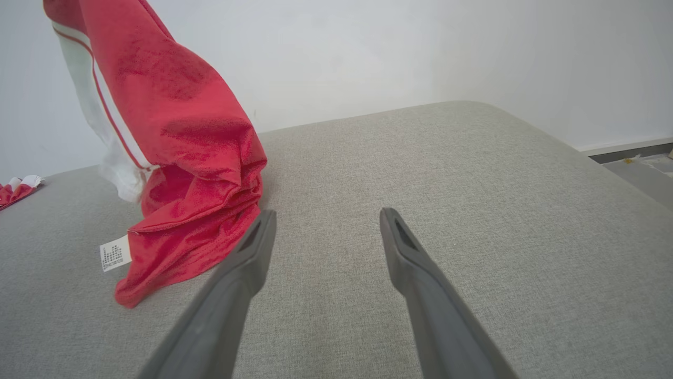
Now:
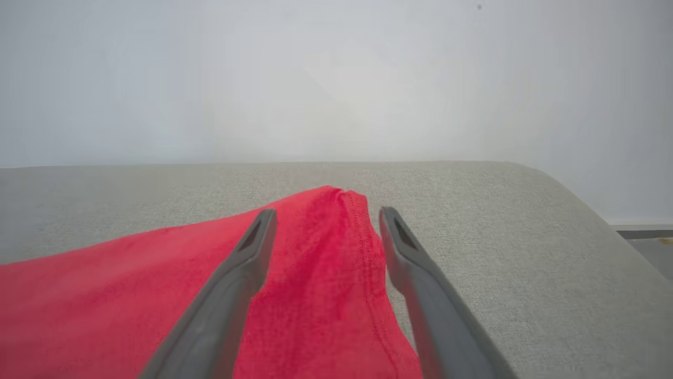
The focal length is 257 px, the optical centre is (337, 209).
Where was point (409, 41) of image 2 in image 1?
[359, 20]
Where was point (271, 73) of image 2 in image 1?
[256, 65]
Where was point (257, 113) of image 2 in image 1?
[250, 100]
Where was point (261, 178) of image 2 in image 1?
[260, 136]
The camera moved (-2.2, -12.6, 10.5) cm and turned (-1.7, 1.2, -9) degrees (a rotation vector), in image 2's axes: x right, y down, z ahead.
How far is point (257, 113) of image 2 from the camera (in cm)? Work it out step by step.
Same point in image 1: (250, 100)
Lens distortion: small
Corrected for the turn = (250, 100) rotated by (1.7, -1.2, 9) degrees = (262, 77)
Disparity in y = 77 - 113 = -36 px
Pixels from centre = 77 - 209 = -132 px
Depth = (focal length * move down - pixels from centre * move ahead) / disparity = (257 * (-12.6) - (-132) * 10.5) / (-36) = (-3238.2 - (-1386)) / (-36) = -1852.2 / (-36) = 51.5 cm
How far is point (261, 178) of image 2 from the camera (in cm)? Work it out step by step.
Same point in image 1: (260, 136)
Lens distortion: small
Corrected for the turn = (260, 136) rotated by (1.7, -1.2, 9) degrees = (267, 115)
Disparity in y = 115 - 178 = -63 px
Pixels from centre = 115 - 209 = -94 px
Depth = (focal length * move down - pixels from centre * move ahead) / disparity = (257 * (-12.6) - (-94) * 10.5) / (-63) = (-3238.2 - (-987)) / (-63) = -2251.2 / (-63) = 35.7 cm
